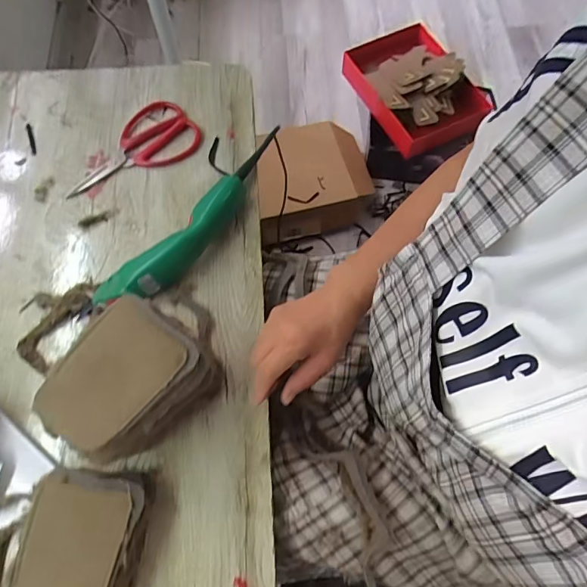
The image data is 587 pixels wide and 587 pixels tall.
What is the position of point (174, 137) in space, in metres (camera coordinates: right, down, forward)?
(-0.167, -0.219, 0.605)

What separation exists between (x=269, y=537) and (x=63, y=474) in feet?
0.679

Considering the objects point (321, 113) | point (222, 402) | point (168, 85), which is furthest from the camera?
point (321, 113)

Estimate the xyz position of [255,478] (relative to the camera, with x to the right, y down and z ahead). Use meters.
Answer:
(-0.039, 0.191, 0.445)

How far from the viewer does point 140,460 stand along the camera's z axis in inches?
17.94

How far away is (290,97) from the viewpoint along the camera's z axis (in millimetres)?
1133

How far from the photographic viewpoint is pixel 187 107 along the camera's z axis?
633mm

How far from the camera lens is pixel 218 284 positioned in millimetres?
531

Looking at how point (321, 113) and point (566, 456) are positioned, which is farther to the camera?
point (321, 113)

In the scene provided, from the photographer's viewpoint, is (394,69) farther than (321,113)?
No

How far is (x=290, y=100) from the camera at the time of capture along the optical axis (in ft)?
3.757

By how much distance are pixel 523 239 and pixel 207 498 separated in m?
0.379

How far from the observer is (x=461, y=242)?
26.7cm

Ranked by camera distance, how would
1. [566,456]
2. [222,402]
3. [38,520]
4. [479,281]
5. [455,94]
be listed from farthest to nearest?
1. [455,94]
2. [222,402]
3. [38,520]
4. [479,281]
5. [566,456]

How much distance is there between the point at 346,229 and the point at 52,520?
3.046ft

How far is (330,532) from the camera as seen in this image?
0.450 metres

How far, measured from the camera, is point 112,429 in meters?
0.359

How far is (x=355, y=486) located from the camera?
0.451 meters

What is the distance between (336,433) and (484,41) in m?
1.597

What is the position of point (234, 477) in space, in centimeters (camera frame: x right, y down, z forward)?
(-6.1, 19.1, 44.6)

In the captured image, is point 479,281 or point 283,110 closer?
point 479,281

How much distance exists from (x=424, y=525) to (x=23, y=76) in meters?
0.805

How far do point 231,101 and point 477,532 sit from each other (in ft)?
1.918
